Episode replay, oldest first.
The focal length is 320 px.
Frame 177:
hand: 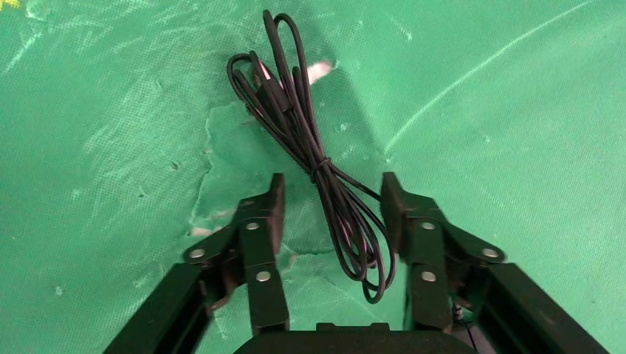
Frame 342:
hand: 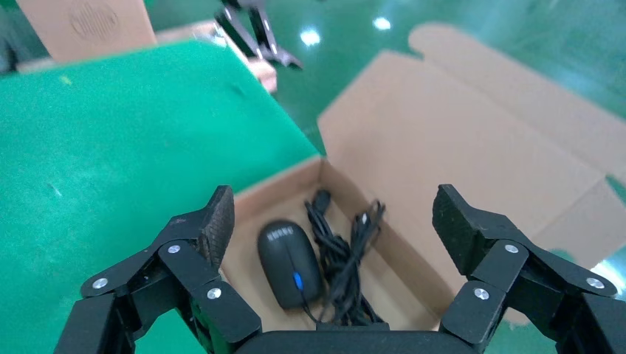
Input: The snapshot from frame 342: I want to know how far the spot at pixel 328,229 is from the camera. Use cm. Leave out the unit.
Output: 39.2
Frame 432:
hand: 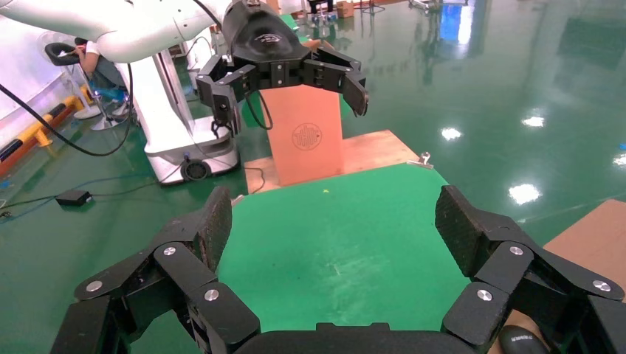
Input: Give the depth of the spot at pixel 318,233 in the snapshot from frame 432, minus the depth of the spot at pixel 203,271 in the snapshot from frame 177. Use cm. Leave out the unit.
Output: 59.7
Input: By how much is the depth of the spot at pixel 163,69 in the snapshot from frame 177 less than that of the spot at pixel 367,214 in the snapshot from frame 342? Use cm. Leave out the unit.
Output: 22.7
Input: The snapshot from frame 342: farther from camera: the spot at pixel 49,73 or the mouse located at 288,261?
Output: spot at pixel 49,73
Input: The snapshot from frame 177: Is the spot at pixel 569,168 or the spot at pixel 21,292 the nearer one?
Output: spot at pixel 21,292
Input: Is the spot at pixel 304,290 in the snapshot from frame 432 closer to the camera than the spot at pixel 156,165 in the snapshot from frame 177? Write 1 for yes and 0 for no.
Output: 0
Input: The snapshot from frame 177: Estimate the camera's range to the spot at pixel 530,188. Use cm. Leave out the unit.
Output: 18.6
